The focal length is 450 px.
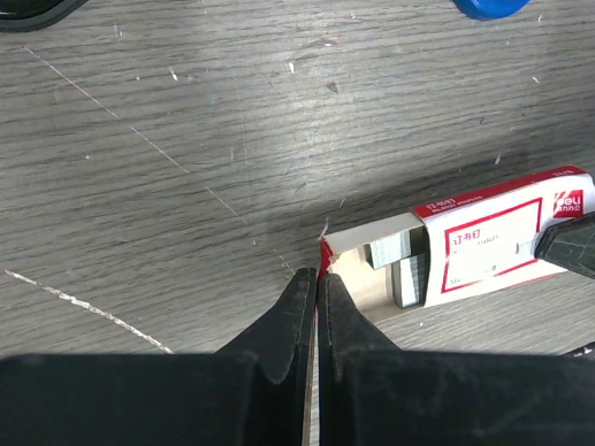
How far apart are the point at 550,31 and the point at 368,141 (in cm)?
8.3

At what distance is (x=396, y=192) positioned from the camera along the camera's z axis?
168 mm

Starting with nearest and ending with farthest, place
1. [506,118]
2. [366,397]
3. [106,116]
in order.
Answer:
1. [366,397]
2. [106,116]
3. [506,118]

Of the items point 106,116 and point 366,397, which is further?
point 106,116

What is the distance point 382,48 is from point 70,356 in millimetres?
136

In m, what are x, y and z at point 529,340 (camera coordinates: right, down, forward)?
(0.125, 0.063, 0.235)

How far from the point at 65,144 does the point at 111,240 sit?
1.22 inches

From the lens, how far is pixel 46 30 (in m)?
0.114

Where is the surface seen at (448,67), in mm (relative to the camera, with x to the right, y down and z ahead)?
(53, -55, 156)

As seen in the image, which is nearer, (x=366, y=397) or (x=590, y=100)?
(x=366, y=397)

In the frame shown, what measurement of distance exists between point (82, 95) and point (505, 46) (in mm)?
142

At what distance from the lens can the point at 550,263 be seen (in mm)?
163

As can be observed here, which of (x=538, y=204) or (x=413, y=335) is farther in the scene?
(x=413, y=335)

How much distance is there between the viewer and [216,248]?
15.2 centimetres

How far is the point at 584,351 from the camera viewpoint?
25.8 centimetres

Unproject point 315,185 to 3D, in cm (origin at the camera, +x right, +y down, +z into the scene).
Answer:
(0.6, -1.3, 15.6)

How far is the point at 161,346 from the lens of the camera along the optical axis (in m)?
0.158

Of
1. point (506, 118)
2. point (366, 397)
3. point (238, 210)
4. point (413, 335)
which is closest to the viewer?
point (366, 397)

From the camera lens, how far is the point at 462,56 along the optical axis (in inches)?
6.14

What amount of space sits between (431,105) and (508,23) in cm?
4.0

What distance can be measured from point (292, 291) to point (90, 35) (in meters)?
0.084

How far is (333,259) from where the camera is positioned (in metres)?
0.146

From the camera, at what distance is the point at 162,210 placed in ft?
0.461
